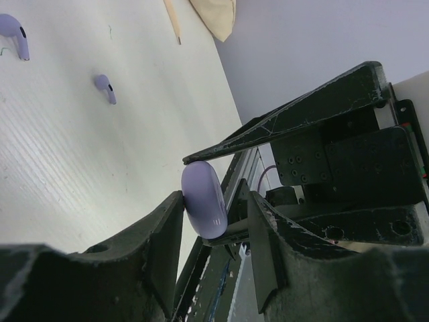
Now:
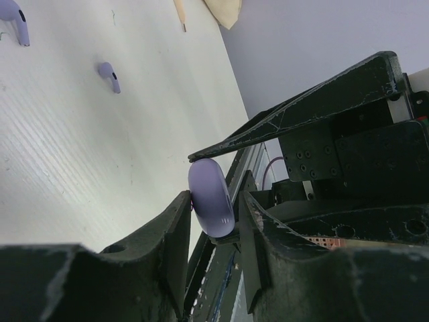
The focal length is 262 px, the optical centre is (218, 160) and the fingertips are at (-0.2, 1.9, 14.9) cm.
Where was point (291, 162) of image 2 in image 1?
[282, 167]
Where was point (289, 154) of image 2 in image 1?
[281, 159]
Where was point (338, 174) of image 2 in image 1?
[328, 179]
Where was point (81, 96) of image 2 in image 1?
[78, 108]
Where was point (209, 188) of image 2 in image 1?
[202, 190]
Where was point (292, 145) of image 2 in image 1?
[284, 150]
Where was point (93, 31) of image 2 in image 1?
[90, 46]
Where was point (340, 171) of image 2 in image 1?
[329, 175]
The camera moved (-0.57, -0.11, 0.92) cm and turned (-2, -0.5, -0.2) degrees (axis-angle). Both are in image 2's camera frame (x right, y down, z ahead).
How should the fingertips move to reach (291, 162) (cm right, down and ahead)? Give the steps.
In image 1: (282, 167)
Lens distortion: small
With the camera's turn undone = (282, 167) rotated by (2, 0.5, 0.2) degrees = (284, 158)
Shift in x = 284 - 291 = -7 px, too small to triangulate
Estimated depth ≈ 20.1 cm
Right of the camera = (x - centre x) × depth / focal length = (291 - 218) × 20.1 / 262 = 5.6 cm
Down from the camera = (y - centre y) × depth / focal length = (162 - 160) × 20.1 / 262 = 0.2 cm
Offset = (right, down, depth) - fingertips = (5.6, 0.2, 20.1) - (-0.2, 1.9, 14.9) = (5.8, -1.7, 5.2) cm
Between the fingers? no
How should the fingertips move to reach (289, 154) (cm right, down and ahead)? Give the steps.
In image 1: (281, 159)
Lens distortion: small
With the camera's turn undone = (281, 159) rotated by (2, 0.5, 0.2) degrees = (283, 150)
Shift in x = 283 - 289 = -6 px, too small to triangulate
Estimated depth ≈ 19.9 cm
Right of the camera = (x - centre x) × depth / focal length = (289 - 218) × 19.9 / 262 = 5.4 cm
Down from the camera = (y - centre y) × depth / focal length = (154 - 160) × 19.9 / 262 = -0.5 cm
Offset = (right, down, depth) - fingertips = (5.4, -0.5, 19.9) - (-0.2, 1.9, 14.9) = (5.6, -2.4, 5.0) cm
Between the fingers? no
